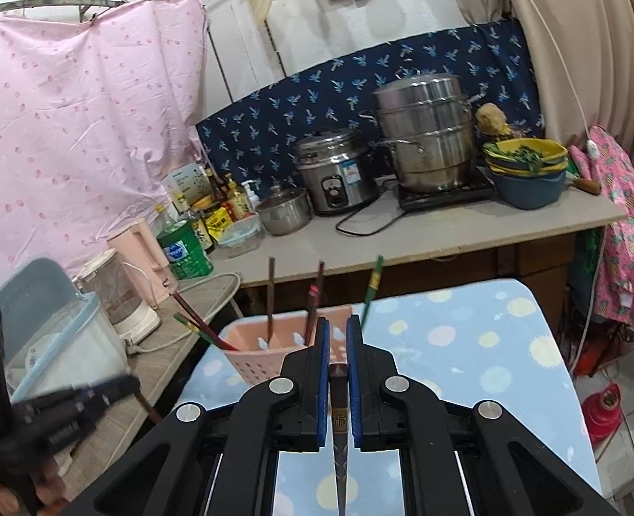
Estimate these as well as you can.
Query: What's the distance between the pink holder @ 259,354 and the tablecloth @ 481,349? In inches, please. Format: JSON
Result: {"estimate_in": 12.8}
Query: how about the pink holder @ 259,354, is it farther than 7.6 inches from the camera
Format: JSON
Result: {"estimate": true}
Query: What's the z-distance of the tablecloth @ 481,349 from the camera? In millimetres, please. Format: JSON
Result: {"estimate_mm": 394}
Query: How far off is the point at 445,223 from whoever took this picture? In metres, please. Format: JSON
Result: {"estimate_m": 0.713}
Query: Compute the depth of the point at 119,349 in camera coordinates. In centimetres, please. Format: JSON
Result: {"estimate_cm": 50.7}
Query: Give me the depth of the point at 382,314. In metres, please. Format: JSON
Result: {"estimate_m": 0.558}
